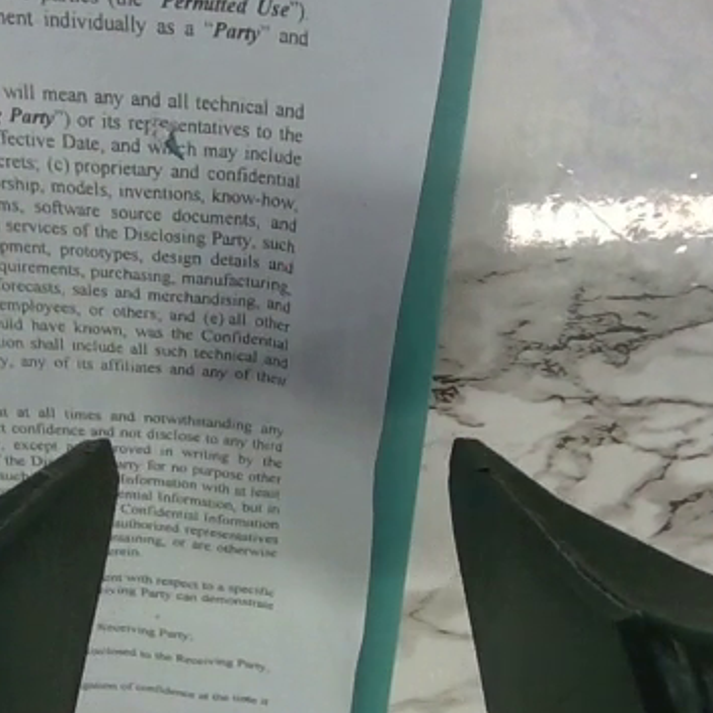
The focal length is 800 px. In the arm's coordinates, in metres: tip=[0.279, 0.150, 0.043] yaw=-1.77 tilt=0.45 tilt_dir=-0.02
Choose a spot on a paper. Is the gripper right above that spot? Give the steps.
Paper: at (43, 156)
Where the gripper would land: (295, 386)
Error right in the picture ≈ -0.049 m
Error up in the picture ≈ 0.050 m
Picture right, in the arm's axes = (cos(yaw), sin(yaw)) = (cos(-1.77), sin(-1.77)) = (-0.198, -0.980)
Picture up, in the arm's axes = (-sin(yaw), cos(yaw)) = (0.980, -0.198)
Move = error right × picture right + error up × picture up = -0.049 × (-0.198, -0.980) + 0.050 × (0.980, -0.198) = (0.059, 0.038) m
Target = tip + move = (0.279, 0.150) + (0.059, 0.038) = (0.338, 0.188) m
Distance to move = √(0.059² + 0.038²) = 0.070 m
Lined up (within 0.02 m)? 0.070 ≥ 0.02, so no
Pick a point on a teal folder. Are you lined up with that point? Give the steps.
Teal folder: at (424, 278)
Where the gripper would land: (295, 386)
Error right in the picture ≈ 0.026 m
Error up in the picture ≈ 0.026 m
Picture right, in the arm's axes = (cos(yaw), sin(yaw)) = (cos(-1.77), sin(-1.77)) = (-0.198, -0.980)
Picture up, in the arm's axes = (-sin(yaw), cos(yaw)) = (0.980, -0.198)
Move = error right × picture right + error up × picture up = 0.026 × (-0.198, -0.980) + 0.026 × (0.980, -0.198) = (0.020, -0.031) m
Target = tip + move = (0.279, 0.150) + (0.020, -0.031) = (0.299, 0.119) m
Distance to move = √(0.020² + (-0.031)²) = 0.037 m
Lined up (within 0.02 m)? 0.037 ≥ 0.02, so no
